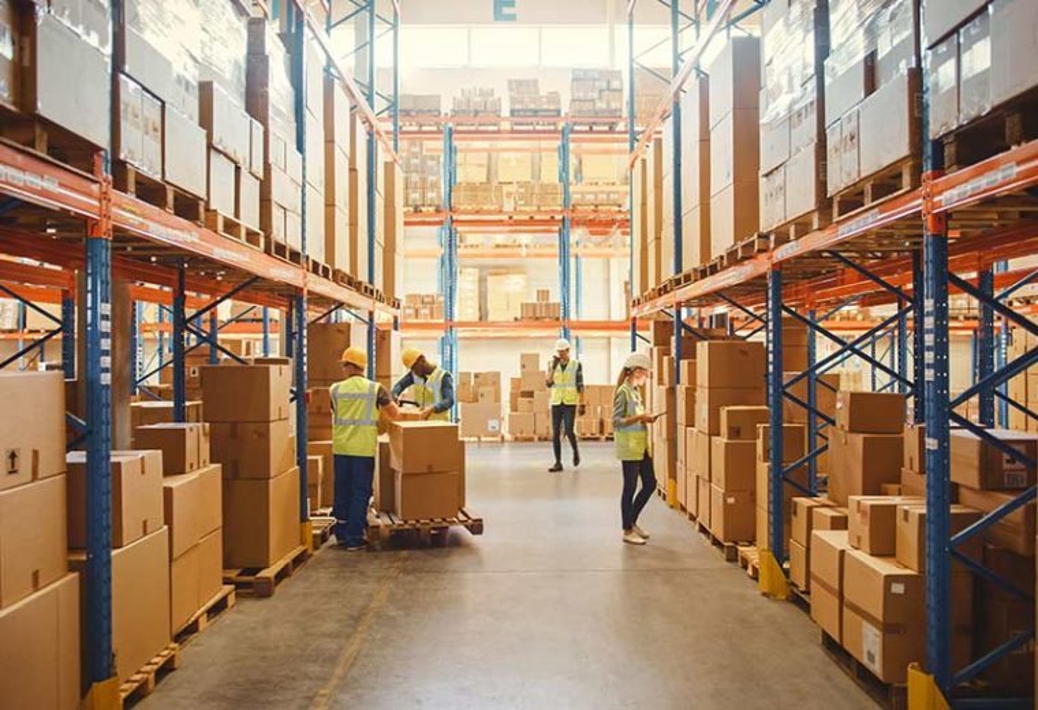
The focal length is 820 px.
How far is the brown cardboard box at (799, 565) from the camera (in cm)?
575.0
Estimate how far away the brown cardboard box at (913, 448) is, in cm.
477.0
